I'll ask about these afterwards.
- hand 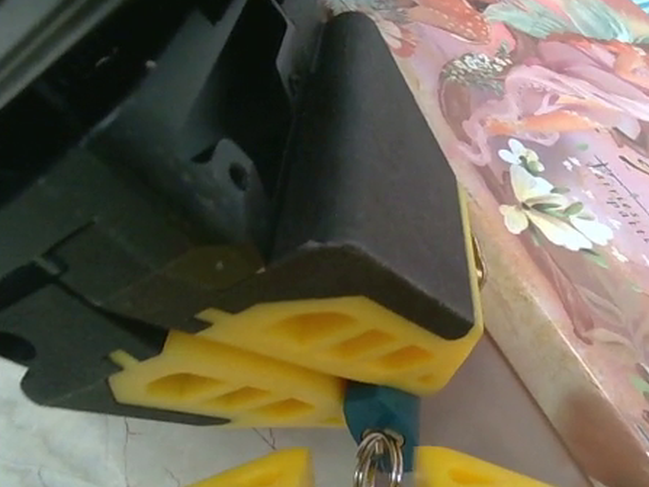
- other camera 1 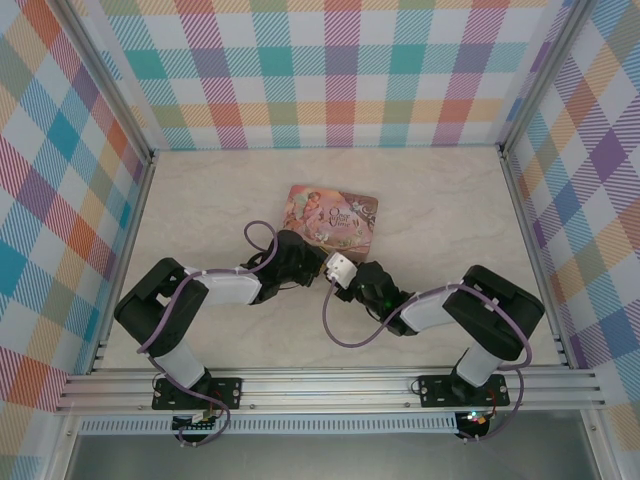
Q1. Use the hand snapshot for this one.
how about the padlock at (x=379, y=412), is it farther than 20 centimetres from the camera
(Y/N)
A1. N

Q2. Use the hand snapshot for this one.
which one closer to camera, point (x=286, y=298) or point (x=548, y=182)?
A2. point (x=286, y=298)

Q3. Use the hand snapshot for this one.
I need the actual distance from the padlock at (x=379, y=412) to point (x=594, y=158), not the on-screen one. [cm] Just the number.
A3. 10.1

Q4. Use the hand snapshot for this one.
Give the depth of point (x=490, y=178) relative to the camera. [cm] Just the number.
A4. 13.3

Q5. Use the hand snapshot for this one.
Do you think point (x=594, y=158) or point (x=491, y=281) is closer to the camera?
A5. point (x=491, y=281)

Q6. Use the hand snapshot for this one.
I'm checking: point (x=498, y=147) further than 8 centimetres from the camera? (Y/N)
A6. Y

